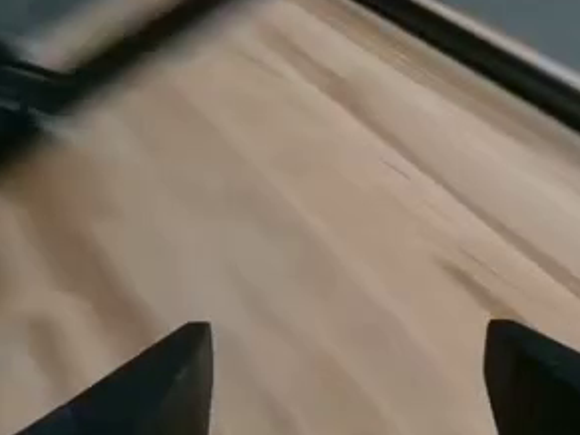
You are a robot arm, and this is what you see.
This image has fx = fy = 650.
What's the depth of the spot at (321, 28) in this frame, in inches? 25.1 in.
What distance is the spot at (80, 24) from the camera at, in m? 0.779 m.
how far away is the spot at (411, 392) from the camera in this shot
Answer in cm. 37.7 cm.
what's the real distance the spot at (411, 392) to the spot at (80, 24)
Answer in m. 0.614 m.
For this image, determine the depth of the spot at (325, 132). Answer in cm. 54.2 cm.
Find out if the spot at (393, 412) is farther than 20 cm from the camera Yep.
